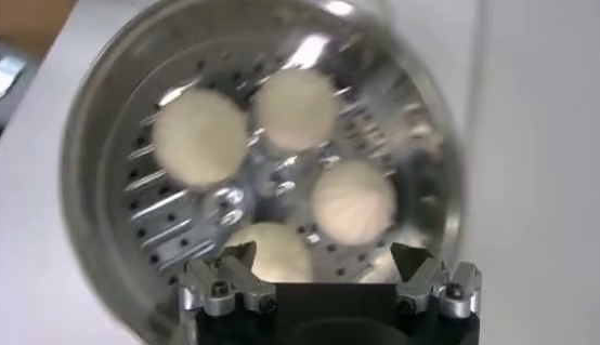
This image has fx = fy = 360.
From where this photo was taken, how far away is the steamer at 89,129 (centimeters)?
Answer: 23.6 centimetres
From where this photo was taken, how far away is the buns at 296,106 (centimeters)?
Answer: 30.1 centimetres
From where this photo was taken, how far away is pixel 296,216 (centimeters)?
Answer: 32.1 centimetres
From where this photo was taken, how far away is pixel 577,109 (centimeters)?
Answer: 50.3 centimetres
